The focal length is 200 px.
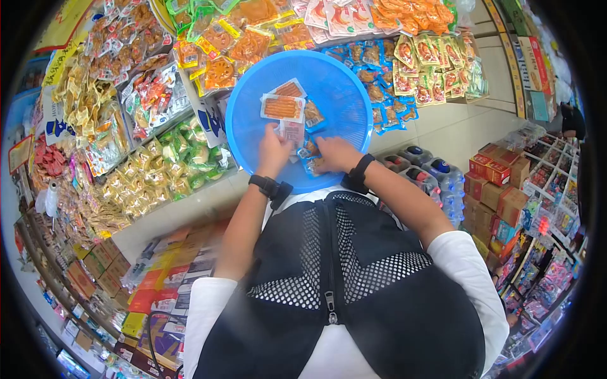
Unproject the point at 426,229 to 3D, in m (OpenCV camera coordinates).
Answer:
(0.249, 0.081, 0.307)

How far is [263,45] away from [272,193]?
352 mm

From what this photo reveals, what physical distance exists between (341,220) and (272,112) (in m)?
0.359

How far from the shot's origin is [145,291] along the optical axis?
847 mm

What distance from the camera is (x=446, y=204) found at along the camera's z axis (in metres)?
0.908

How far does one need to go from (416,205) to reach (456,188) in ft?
2.904

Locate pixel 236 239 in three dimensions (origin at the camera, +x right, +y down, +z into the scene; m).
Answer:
(-0.121, 0.105, 0.370)

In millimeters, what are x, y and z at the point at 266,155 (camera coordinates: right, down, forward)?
(-67, -71, 426)

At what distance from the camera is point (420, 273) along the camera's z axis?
0.202 m

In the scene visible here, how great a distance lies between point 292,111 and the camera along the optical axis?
1.681 ft

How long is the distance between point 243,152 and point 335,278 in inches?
16.69

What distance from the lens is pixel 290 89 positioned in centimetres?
49.6

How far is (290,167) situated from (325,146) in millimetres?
143

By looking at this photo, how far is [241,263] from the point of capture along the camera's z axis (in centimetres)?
34.2

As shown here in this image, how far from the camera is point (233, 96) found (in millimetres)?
415

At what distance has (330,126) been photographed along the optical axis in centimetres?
53.2

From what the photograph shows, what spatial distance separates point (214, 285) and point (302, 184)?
0.335 meters

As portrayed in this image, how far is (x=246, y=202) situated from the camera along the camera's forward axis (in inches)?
15.68
